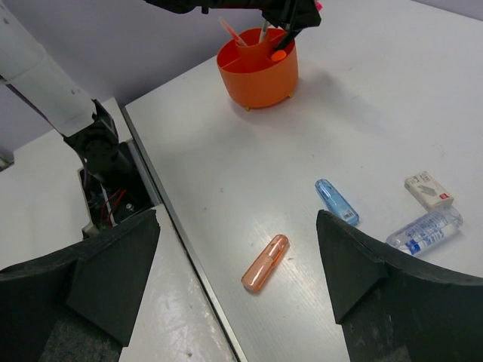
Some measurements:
[request] width of the peach eraser?
A) 0.3 cm B) 1.2 cm C) 2.6 cm D) 0.6 cm
[reply] C
[request] How long is the peach eraser in actual size?
A) 29.7 cm B) 8.5 cm C) 19.5 cm D) 12.9 cm
[reply] B
[request] Please identify which of the orange tub and the peach eraser is nearest the camera.
A) the orange tub B) the peach eraser
[reply] B
